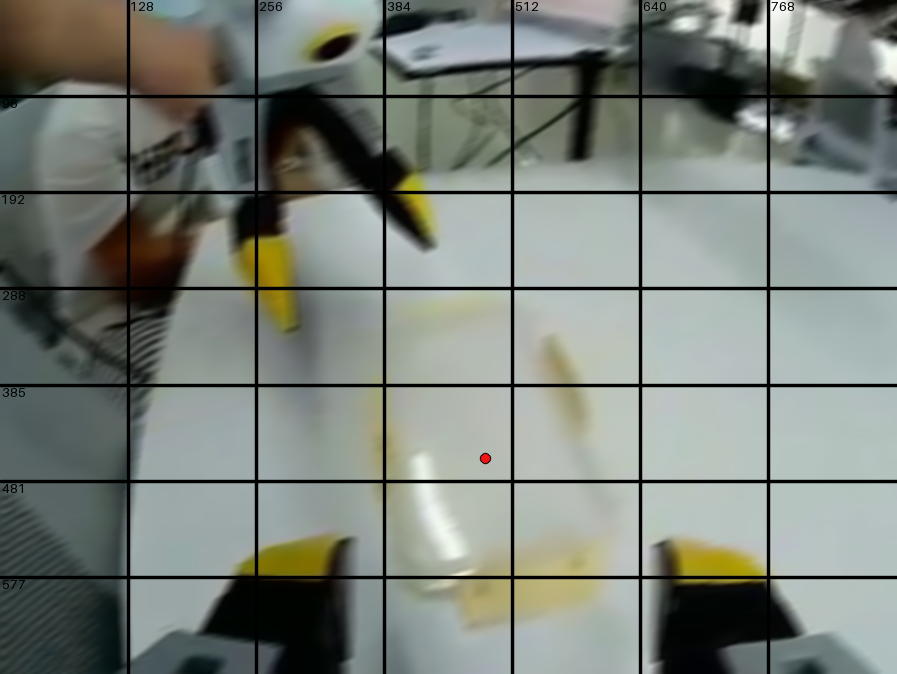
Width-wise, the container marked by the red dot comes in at 116 millimeters.
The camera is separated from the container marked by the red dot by 230 millimeters.
